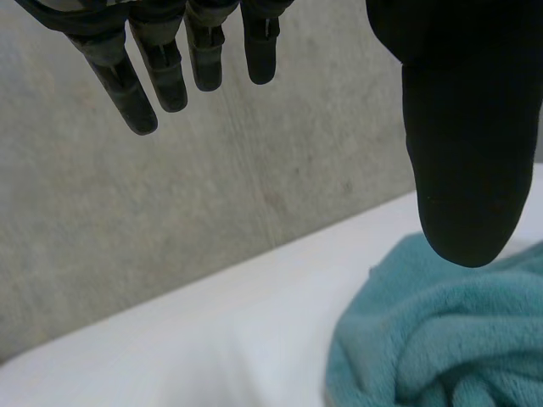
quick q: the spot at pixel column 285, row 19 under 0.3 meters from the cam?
Nope

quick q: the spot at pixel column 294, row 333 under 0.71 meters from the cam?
Yep

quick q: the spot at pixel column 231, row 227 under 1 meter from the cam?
Yep

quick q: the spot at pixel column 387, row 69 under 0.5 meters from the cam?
Nope

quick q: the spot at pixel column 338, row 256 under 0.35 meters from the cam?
Nope

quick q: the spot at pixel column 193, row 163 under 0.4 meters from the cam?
Nope

